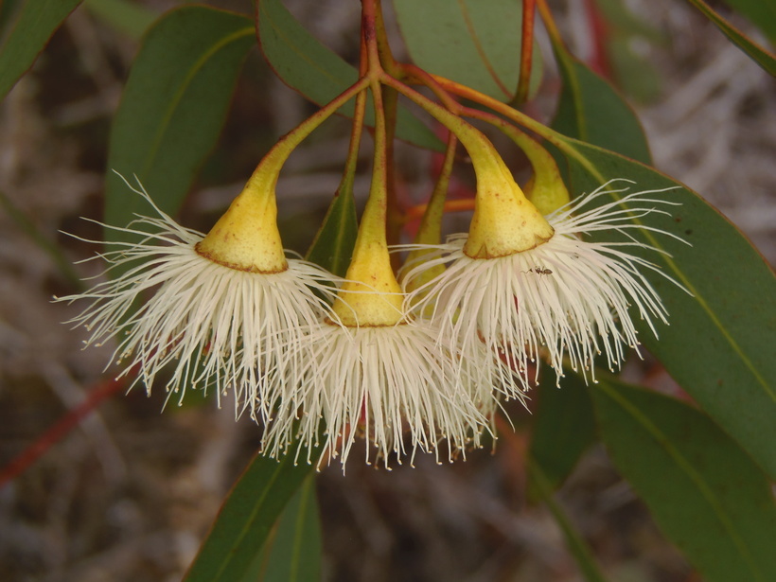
the green leaf near (x=173, y=106) width, estimated ... 0.6 inches
proximity winner the eucalyptus flower near (x=547, y=280) vs the green leaf near (x=173, y=106) ... The eucalyptus flower
range the flower cluster near (x=378, y=318) to the drooping flower near (x=208, y=305) ... 0.8 inches
width of the drooping flower near (x=208, y=305) ... 1.3 inches
